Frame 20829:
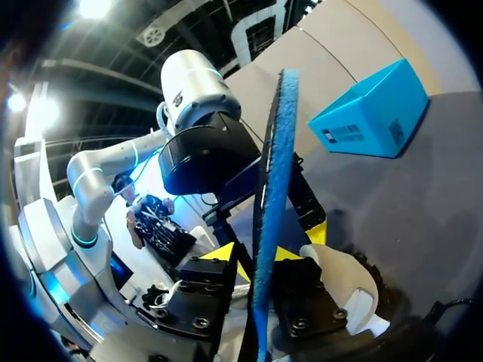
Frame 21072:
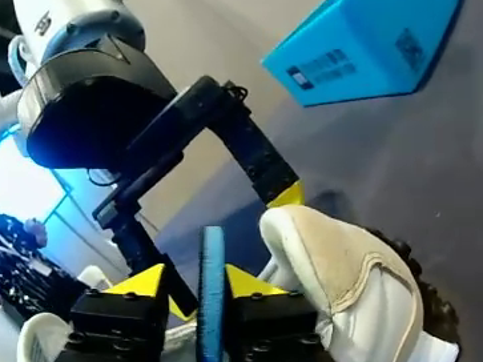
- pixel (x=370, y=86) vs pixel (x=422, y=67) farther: pixel (x=370, y=86)
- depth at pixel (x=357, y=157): 12 in
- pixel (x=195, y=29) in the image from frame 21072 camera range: 66 in
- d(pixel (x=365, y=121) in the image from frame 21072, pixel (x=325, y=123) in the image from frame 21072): 5 in
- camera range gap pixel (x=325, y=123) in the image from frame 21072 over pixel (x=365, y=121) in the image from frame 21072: 4 in
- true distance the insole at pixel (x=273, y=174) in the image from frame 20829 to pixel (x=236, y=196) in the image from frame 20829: 4 in
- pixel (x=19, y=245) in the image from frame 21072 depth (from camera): 40 in
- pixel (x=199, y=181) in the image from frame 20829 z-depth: 5 in
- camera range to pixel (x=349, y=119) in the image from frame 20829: 12 in
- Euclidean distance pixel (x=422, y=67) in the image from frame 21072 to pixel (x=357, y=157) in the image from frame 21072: 6 in
